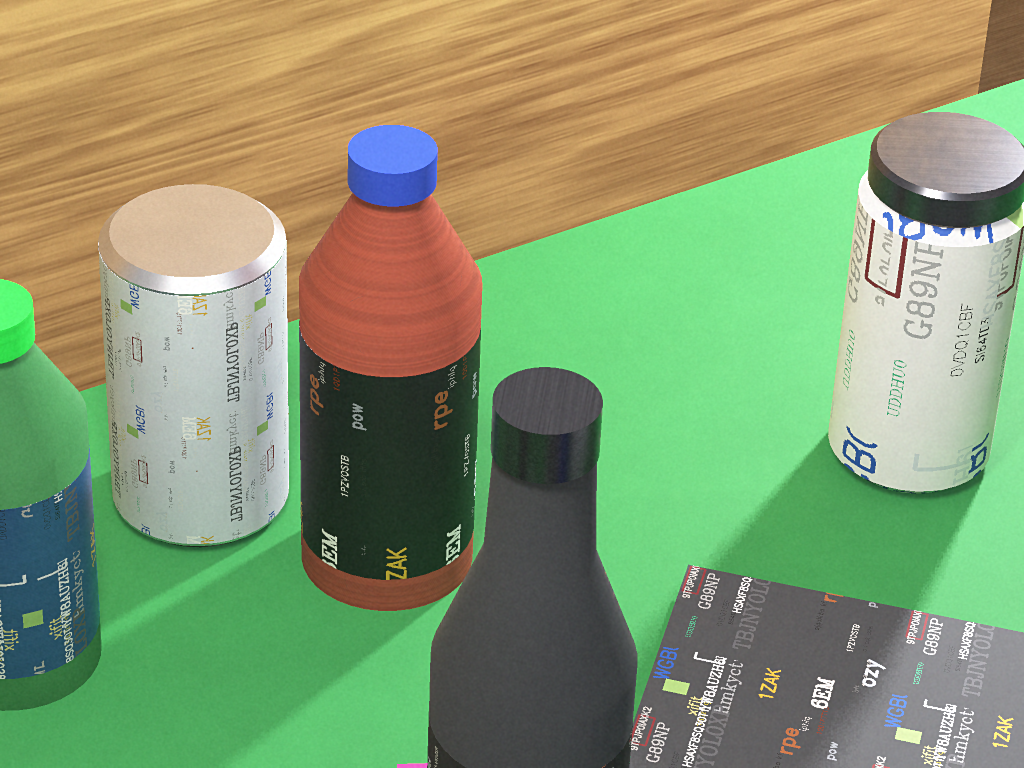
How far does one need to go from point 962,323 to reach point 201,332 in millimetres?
276

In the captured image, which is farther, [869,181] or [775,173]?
[775,173]

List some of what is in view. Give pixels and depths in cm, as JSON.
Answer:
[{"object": "jar", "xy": [929, 302], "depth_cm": 110.8}, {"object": "bottle", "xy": [389, 385], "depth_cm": 104.3}]

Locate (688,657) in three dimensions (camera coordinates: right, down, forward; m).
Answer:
(0.062, 0.096, 1.077)

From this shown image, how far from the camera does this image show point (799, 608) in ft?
3.61

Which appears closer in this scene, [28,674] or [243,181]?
[28,674]

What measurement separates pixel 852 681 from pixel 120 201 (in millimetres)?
416

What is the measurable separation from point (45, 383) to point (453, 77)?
0.42m

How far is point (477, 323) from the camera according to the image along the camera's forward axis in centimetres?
105.5

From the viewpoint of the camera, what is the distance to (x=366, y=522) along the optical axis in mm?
1080

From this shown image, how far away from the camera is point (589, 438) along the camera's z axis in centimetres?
82.4

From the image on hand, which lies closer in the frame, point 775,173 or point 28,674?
point 28,674

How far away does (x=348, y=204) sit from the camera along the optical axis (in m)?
1.03

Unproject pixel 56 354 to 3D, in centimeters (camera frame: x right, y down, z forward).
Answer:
(-19.9, -1.3, 133.7)

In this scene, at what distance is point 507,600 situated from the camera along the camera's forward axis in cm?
85.2

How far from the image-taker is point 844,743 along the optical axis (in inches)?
41.14

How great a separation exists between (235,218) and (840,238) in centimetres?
32.4

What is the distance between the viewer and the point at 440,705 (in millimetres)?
879
